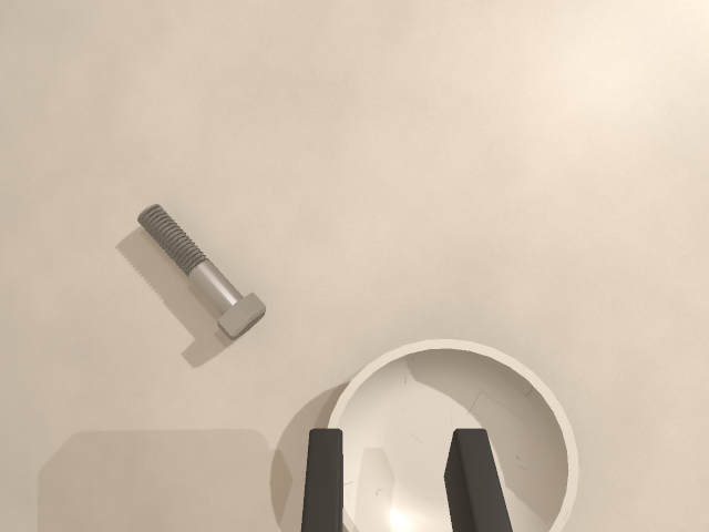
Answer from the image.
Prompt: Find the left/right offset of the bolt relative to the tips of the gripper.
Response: 2.4 in to the left, roughly.

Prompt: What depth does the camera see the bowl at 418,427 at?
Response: Somewhere near 6.3 in.

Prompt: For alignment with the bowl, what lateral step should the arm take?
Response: 0.5 in to the right to line up with the bowl.

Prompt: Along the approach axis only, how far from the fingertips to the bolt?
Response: 2.6 in or so.

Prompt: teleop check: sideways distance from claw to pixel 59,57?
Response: 4.9 in to the left, more or less.

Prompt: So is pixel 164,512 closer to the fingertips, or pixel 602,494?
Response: Pixel 602,494 is nearest.

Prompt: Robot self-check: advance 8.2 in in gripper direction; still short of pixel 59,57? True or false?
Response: False

